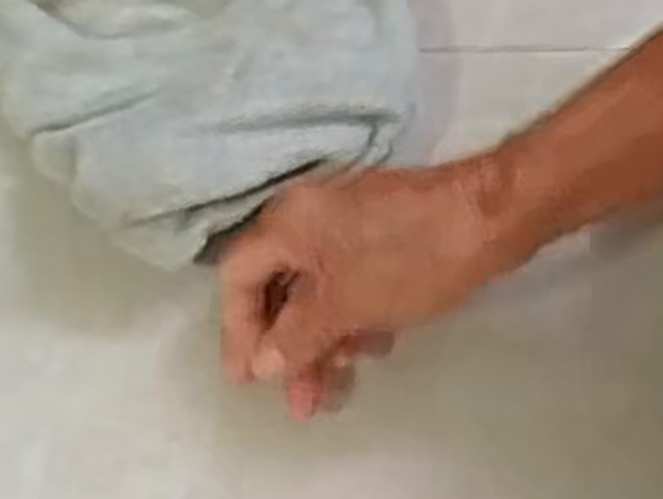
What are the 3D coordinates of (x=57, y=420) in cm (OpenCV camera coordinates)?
(-10.9, 6.7, 46.4)

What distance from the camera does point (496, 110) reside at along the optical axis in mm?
513

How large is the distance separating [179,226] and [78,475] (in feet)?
0.35

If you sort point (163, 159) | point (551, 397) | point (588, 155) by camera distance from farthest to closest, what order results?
1. point (551, 397)
2. point (163, 159)
3. point (588, 155)

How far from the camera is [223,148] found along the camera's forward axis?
17.29 inches

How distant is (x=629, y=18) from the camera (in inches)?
20.61

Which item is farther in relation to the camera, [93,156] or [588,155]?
[93,156]

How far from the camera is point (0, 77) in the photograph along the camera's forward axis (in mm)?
488

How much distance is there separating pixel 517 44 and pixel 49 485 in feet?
0.92

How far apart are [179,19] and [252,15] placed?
0.03 m

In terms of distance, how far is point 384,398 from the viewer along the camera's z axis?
470 mm

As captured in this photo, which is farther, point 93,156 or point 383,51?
point 383,51

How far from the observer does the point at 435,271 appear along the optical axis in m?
0.40

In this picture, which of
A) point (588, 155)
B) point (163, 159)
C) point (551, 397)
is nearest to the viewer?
point (588, 155)

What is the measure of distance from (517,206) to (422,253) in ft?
0.13

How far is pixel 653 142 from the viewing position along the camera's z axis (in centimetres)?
34.7

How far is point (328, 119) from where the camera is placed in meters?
0.46

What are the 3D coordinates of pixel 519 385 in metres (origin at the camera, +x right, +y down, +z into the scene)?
(0.077, 0.055, 0.473)

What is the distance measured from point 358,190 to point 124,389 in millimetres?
136

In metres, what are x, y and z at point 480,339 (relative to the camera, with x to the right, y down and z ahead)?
(0.061, 0.037, 0.476)

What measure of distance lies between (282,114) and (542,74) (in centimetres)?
13.8

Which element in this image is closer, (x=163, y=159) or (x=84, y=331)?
(x=163, y=159)

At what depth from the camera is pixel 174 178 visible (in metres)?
0.43
